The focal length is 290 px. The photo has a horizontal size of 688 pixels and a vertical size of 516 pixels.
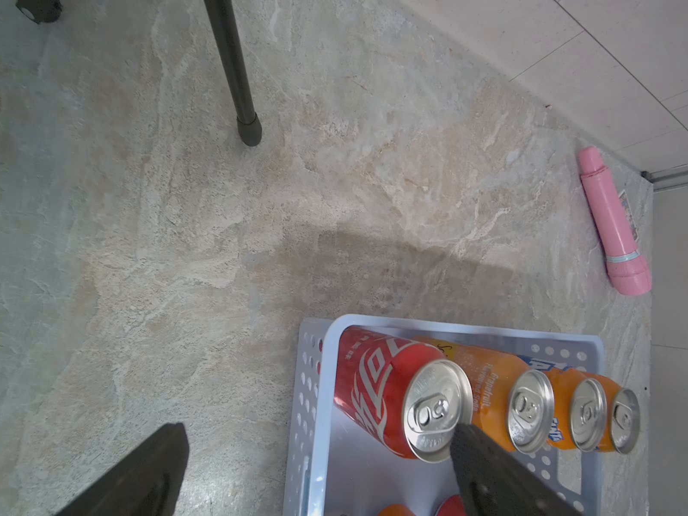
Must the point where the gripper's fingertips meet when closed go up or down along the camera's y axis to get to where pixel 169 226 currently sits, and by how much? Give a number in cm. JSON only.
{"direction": "up", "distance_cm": 7.6}

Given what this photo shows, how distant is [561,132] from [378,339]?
18.74 inches

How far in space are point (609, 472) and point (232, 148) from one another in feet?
2.367

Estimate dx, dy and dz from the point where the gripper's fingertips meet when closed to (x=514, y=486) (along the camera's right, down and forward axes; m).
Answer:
(0.046, -0.006, -0.027)

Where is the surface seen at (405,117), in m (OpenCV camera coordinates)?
(0.064, -0.140, 0.322)

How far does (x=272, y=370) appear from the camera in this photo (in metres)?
0.229

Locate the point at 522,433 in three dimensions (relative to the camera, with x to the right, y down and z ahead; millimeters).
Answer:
(120, 111, 201)

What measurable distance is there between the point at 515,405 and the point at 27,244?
0.325m

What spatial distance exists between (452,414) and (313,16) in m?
0.324

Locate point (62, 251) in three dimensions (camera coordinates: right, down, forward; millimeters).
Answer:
(-180, -4, 170)

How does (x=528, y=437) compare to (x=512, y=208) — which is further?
(x=512, y=208)

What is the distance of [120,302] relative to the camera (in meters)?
0.182

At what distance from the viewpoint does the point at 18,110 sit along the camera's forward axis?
16.5 cm

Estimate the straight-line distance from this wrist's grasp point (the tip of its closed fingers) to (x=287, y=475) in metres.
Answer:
0.173

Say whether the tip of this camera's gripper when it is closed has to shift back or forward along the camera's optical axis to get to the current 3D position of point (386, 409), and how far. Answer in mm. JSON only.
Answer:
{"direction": "forward", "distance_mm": 63}

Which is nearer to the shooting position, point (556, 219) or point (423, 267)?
point (423, 267)

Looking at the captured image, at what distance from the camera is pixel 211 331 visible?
20.9cm

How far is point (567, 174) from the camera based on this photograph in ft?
1.564

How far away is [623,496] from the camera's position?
516 millimetres

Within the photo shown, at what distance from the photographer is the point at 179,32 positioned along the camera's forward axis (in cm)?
21.5

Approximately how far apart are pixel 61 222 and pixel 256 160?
137 mm

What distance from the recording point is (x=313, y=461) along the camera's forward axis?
0.159 m

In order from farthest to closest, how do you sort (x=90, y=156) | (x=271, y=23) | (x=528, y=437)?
(x=271, y=23) → (x=528, y=437) → (x=90, y=156)

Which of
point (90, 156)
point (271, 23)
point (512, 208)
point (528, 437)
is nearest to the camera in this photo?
point (90, 156)

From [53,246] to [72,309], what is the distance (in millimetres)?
39

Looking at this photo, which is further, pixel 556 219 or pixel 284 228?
pixel 556 219

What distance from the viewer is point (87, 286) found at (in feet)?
0.573
